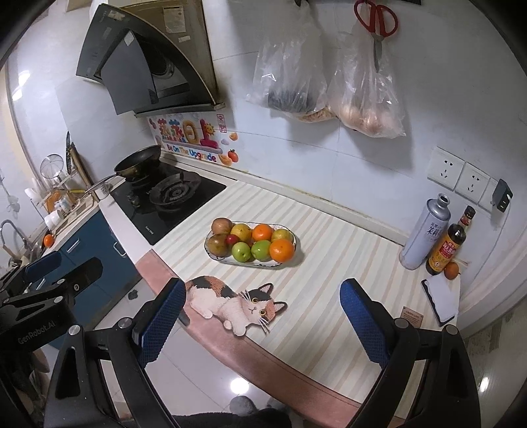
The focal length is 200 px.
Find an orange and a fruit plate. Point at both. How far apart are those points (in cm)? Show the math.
Orange: at (280, 250), depth ≈ 50.2 cm
Fruit plate: at (229, 259), depth ≈ 57.9 cm
Difference in the image plane ≈ 14.5 cm
Depth difference = 57.9 - 50.2 = 7.7 cm
Straight-line distance = √(difference in the image plane² + depth difference²) = √(14.5² + 7.7²) = 16.4 cm
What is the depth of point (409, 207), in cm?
47.0
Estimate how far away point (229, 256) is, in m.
0.586
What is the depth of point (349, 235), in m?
0.602
